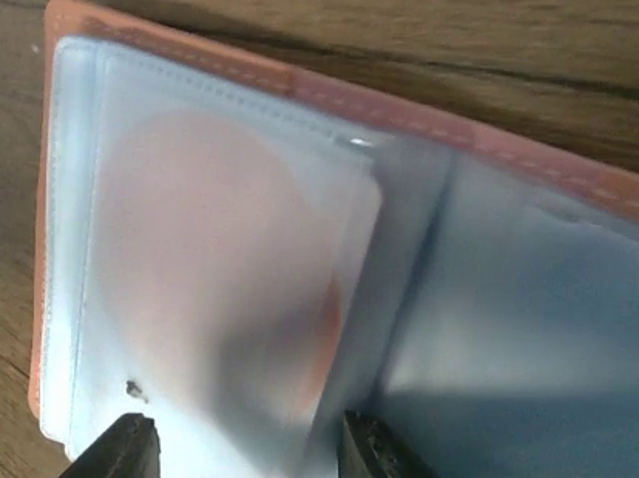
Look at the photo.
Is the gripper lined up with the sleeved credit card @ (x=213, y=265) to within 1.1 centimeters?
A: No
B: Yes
A
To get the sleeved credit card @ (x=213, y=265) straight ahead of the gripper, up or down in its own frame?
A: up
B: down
A
